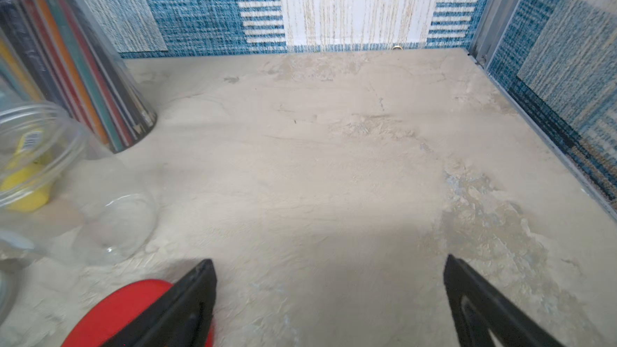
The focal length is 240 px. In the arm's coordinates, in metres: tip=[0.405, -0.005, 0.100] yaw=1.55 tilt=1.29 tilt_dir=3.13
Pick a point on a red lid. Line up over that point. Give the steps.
Red lid: pixel (120, 315)
Spot straight below the gripper: (333, 328)
Offset right in the image ≈ -0.125 m
Offset up in the image ≈ -0.001 m
Image right, in the arm's axes = (cos(yaw), sin(yaw)) = (cos(1.55), sin(1.55)) = (0.021, 1.000)
Image up, in the arm's axes = (-sin(yaw), cos(yaw)) = (-1.000, 0.021)
Move = offset right · image right + offset up · image up = -0.125 · (0.021, 1.000) + (-0.001) · (-1.000, 0.021) = (-0.002, -0.125) m
New position = tip + move = (0.405, -0.005) + (-0.002, -0.125) = (0.403, -0.130) m
Distance to move = √((-0.002)² + (-0.125)²) = 0.125 m
Lined up before moving (within 0.02 m)? 0.125 ≥ 0.02, so no
